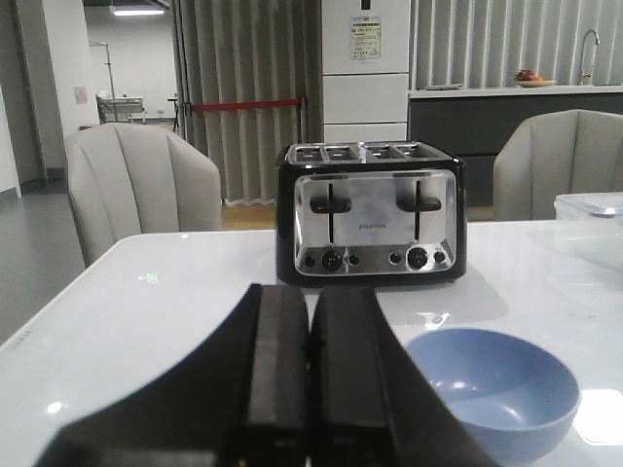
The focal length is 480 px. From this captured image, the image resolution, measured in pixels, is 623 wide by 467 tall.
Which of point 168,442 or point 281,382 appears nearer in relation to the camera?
point 168,442

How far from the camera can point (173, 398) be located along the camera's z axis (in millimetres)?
71

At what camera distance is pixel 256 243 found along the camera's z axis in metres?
0.869

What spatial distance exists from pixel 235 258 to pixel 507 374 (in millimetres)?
483

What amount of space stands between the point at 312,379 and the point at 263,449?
1.7 centimetres

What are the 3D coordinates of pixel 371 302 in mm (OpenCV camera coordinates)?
(13, 21, 109)

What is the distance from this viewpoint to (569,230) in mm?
790

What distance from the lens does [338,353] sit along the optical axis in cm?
8.8

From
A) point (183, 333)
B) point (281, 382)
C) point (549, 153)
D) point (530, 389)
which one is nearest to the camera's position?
point (281, 382)

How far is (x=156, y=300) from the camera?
0.648 meters

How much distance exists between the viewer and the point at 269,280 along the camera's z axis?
2.308ft

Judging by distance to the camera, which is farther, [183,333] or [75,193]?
[75,193]

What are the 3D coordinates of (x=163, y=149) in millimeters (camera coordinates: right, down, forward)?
(-503, -211, 1613)

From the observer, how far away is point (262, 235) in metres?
0.912

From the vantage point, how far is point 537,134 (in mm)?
1679

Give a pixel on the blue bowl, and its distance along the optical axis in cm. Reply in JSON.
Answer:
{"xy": [492, 392], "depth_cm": 42.2}

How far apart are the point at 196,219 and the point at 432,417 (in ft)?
5.349

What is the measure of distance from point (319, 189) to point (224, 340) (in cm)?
54.7
